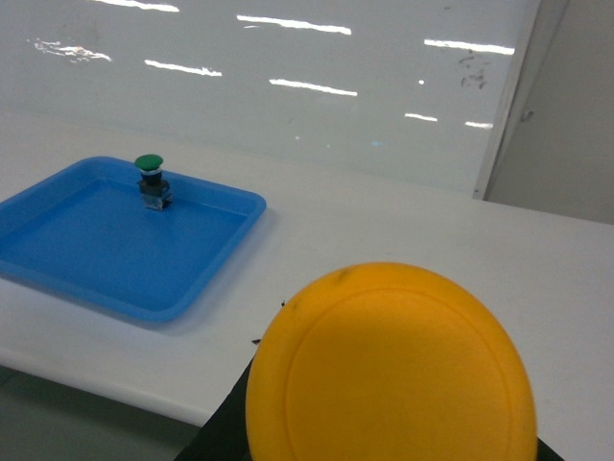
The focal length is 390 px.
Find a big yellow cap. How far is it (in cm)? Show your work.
Pixel: (389, 369)
Opposite edges: (253, 361), (521, 361)
Size in pixels = 521 - 253 = 268 px
Actual size: about 5.0 cm
Depth = focal length * actual size / size in pixels = 390 * 5.0 / 268 = 7.3 cm
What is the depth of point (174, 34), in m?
0.715
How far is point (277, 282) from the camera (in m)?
0.477
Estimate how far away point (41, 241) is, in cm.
50.1
